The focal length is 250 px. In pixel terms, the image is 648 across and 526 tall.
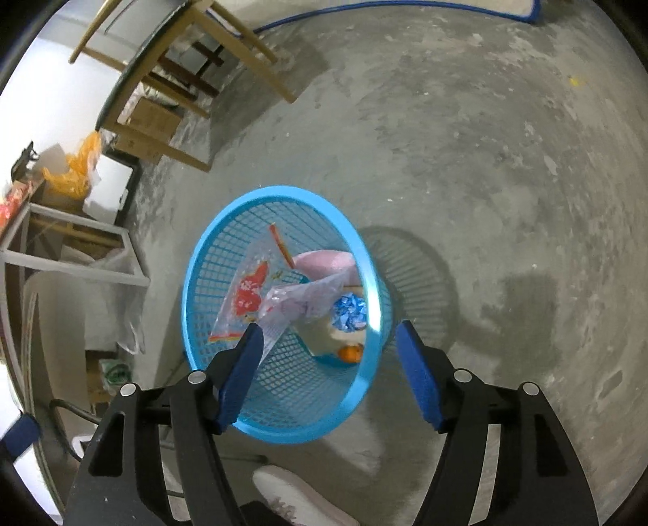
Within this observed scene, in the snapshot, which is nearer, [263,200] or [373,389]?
[263,200]

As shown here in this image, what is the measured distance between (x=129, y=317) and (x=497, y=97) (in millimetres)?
1403

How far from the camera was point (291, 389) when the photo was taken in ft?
0.901

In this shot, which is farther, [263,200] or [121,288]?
[121,288]

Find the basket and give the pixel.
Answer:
[283, 194]

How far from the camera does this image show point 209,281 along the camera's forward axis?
0.976 feet

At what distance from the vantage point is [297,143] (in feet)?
1.595

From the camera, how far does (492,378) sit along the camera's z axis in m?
0.270

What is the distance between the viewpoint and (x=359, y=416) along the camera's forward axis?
1.152 ft

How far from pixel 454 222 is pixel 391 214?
9.9cm

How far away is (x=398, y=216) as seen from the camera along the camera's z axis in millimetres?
367

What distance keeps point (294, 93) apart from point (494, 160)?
50.7 cm

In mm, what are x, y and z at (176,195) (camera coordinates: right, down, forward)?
(-544, -253, 726)

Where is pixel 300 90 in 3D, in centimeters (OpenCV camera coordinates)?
(-8.0, -45.8, 51.9)

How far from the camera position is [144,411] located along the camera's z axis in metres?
0.050

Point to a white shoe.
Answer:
[291, 493]

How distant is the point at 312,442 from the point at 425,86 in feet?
2.345

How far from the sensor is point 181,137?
2.718 feet

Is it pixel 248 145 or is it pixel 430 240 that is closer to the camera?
pixel 430 240

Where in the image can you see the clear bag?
(247, 295)
